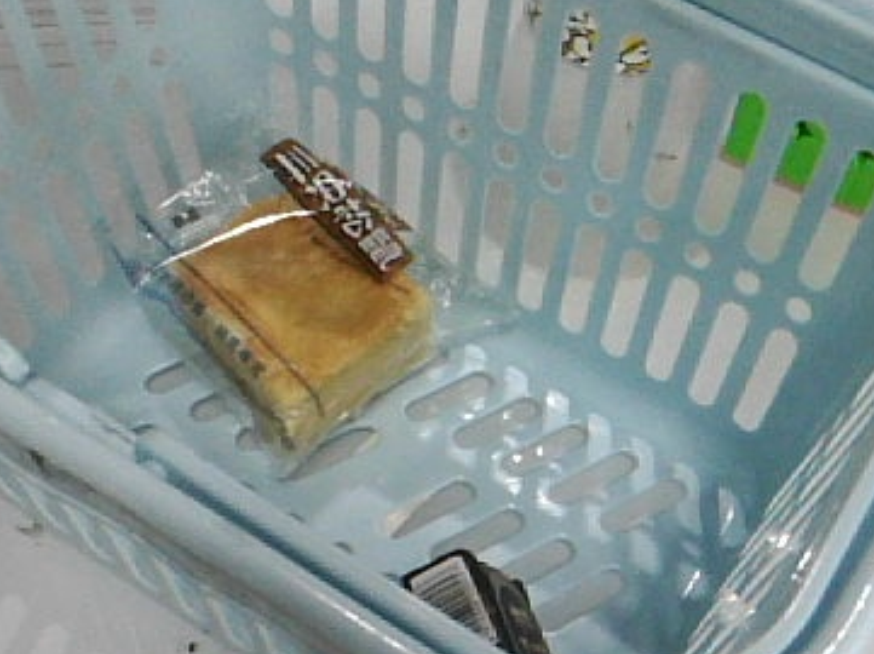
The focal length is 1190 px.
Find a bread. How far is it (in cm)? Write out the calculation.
Location: (313, 337)
Opposite edges: (224, 368), (363, 267)
Size in the image = √((363 - 224)² + (368 - 267)²) = 172 px
Physical size ≈ 6.2 cm
Distance = focal length · physical size / size in the image = 1190 · 6.2 / 172 = 42.9 cm
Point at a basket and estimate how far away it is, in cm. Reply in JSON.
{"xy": [771, 211], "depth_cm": 36.8}
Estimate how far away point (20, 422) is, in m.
0.240
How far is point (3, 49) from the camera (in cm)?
36.7
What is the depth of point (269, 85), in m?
0.454
